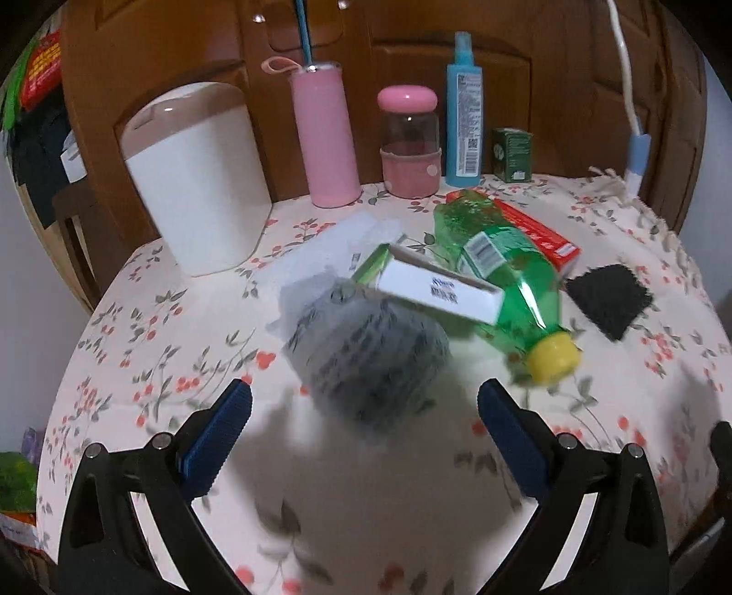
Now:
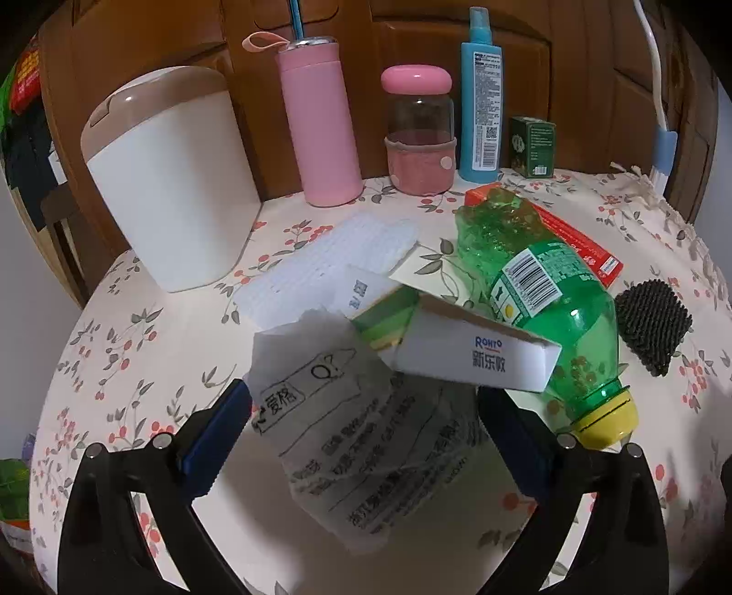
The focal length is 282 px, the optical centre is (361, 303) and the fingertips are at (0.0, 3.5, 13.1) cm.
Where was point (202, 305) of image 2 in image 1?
[223, 285]
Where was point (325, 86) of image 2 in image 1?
[330, 105]
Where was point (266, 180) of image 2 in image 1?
[276, 184]
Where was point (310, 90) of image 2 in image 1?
[318, 108]
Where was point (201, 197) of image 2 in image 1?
[227, 196]
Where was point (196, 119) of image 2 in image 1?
[223, 129]
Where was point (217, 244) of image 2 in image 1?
[237, 236]
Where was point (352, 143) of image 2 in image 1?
[352, 154]
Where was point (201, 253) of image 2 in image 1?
[223, 243]
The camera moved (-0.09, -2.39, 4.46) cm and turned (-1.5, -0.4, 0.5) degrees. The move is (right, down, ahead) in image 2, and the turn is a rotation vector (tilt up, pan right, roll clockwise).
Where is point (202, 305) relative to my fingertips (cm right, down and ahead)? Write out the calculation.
Same point in image 1: (223, 285)
Lens distortion: too large to triangulate
Depth by eye: about 20.2 cm
Right of the camera: about -12.8 cm
Down from the camera: about 0.2 cm
From the fingertips = (right, down, depth) - fingertips = (-12.8, 0.2, 20.2) - (0.0, 3.5, 13.1) = (-12.8, -3.3, 7.1) cm
Between the fingers? no
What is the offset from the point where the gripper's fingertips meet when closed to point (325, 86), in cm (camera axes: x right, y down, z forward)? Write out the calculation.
Same point in image 1: (330, 105)
Lens distortion: too large to triangulate
Depth by eye: about 19.1 cm
Right of the camera: about -3.2 cm
Down from the camera: about -19.1 cm
From the fingertips = (right, down, depth) - fingertips = (-3.2, -19.1, 19.1) - (0.0, 3.5, 13.1) = (-3.2, -22.6, 6.0) cm
Between the fingers? no
